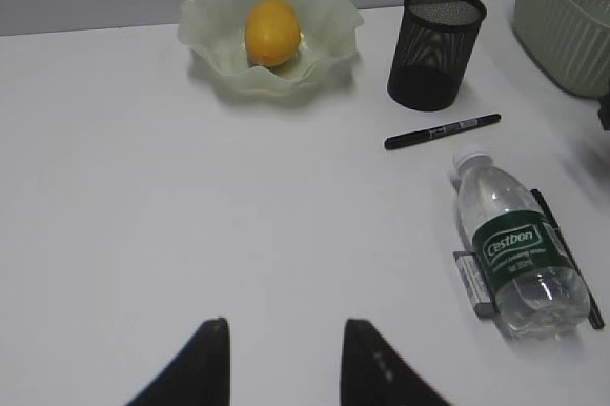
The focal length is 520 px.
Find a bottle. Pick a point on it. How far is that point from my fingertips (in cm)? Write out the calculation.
Where the fingertips would meet: pixel (285, 371), depth ~ 12.0 cm
Bottle: pixel (541, 293), depth ~ 35.7 cm
Ahead = object depth - fingertip depth = 35.7 - 12.0 = 23.7 cm
Right of the fingertips ~ 18.0 cm
Down from the fingertips ~ 1.6 cm
Total distance = sqrt(ahead**2 + right**2 + down**2) = sqrt(23.7**2 + 18.0**2 + 1.6**2) = 29.8 cm
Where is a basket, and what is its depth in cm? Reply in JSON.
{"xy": [562, 20], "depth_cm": 57.5}
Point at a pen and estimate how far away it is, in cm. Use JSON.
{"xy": [417, 137], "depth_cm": 52.6}
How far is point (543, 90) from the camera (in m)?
0.598
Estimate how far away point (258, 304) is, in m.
0.398
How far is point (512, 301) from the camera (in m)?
0.368
